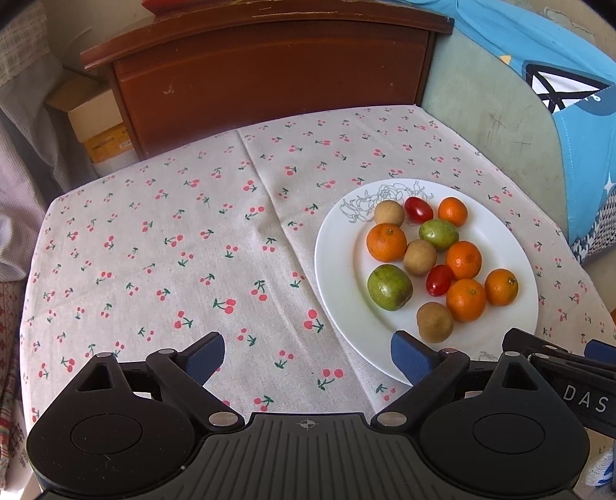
Relative to the camera, the white plate near 335,262 sits at a depth of 21 cm.
The 3D distance between the brown wooden cabinet near 269,77 and the cherry-print tablecloth near 173,239 comes to 23 cm.
The estimated depth of the cherry-print tablecloth near 173,239 from the camera is 24 cm.
From the white plate near 335,262 to point 231,339 it is 9 cm.
The estimated depth of the brown wooden cabinet near 269,77 from the camera is 30 cm.
Depth comparison of point 265,388 and point 511,390: the farther is point 265,388.
Point 472,289 sits 18 cm from the camera.
